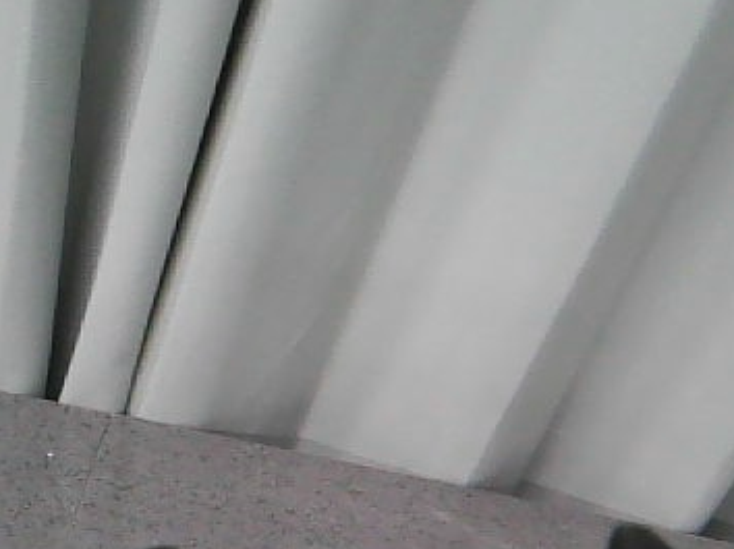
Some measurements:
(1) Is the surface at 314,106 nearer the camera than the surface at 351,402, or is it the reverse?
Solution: The surface at 314,106.
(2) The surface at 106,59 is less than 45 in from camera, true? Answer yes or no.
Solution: Yes.
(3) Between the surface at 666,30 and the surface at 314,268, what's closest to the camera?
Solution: The surface at 666,30.
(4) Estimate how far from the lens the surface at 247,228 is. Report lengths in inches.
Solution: 23.1 in.
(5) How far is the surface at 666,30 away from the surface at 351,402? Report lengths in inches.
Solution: 12.4 in.
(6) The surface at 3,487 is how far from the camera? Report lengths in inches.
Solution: 22.8 in.
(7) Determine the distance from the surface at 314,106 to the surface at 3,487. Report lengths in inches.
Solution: 10.9 in.
